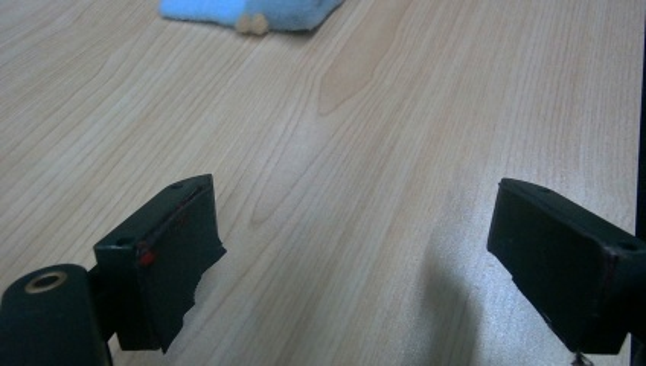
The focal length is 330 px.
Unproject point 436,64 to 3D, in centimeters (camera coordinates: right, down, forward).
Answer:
(5.7, -6.0, 16.6)

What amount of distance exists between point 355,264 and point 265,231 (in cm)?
3.6

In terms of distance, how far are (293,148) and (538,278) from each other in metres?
0.101

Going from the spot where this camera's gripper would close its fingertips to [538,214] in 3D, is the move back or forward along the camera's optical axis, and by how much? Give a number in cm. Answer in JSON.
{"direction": "back", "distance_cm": 3.9}

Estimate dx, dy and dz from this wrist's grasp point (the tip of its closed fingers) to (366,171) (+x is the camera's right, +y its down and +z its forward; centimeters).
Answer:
(0.8, -1.2, 2.3)

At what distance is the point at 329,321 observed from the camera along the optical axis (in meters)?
0.109

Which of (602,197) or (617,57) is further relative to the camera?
(617,57)

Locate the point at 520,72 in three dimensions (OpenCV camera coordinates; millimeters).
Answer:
(96, -54, 160)

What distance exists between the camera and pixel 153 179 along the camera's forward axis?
0.142 meters

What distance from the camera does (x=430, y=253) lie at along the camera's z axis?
11.8 cm

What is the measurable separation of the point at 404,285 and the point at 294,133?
0.079 meters

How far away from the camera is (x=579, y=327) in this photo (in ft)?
0.212

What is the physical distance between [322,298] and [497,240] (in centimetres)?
5.8

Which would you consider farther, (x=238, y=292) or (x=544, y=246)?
(x=238, y=292)

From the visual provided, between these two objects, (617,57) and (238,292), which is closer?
(238,292)

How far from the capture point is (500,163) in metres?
0.135

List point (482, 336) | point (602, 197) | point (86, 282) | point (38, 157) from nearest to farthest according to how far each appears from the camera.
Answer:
point (86, 282)
point (482, 336)
point (602, 197)
point (38, 157)

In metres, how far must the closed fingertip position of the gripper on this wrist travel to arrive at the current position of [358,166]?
0.029

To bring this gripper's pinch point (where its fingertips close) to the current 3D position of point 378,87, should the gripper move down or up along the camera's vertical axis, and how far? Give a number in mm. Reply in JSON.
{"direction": "up", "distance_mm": 54}

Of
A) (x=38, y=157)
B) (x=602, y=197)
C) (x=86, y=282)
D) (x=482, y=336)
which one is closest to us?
(x=86, y=282)

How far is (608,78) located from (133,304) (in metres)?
0.208

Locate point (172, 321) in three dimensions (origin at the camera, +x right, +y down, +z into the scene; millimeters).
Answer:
(-34, 32, 75)

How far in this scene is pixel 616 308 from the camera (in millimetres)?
60

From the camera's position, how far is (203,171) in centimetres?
14.2

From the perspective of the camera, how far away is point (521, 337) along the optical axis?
0.337ft

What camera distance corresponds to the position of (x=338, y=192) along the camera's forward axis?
13.3 cm

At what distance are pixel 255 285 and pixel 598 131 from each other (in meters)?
0.154
